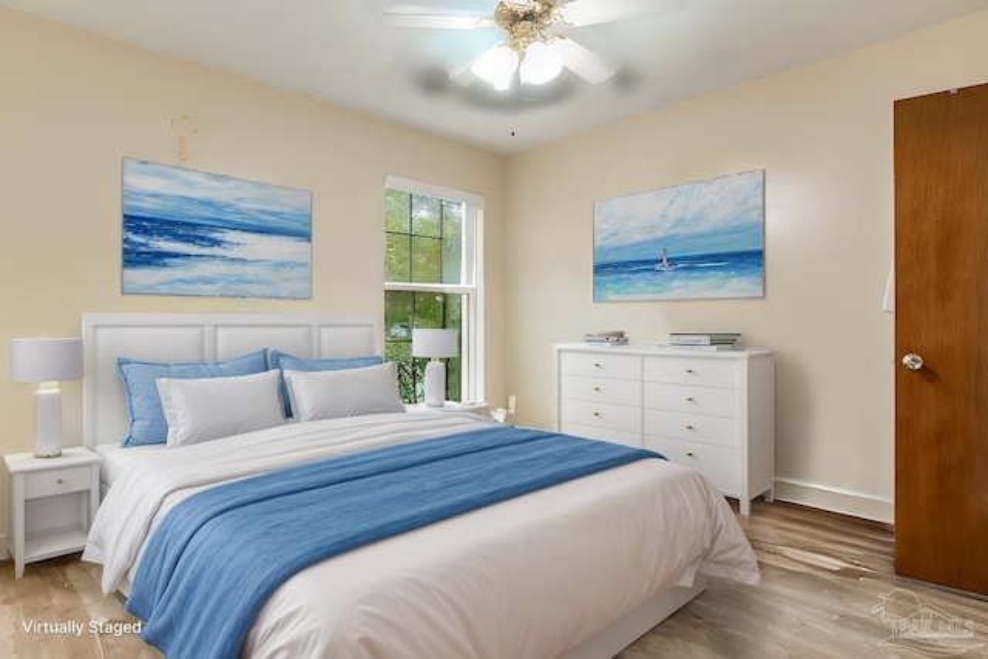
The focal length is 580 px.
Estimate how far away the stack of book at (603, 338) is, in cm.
414.1
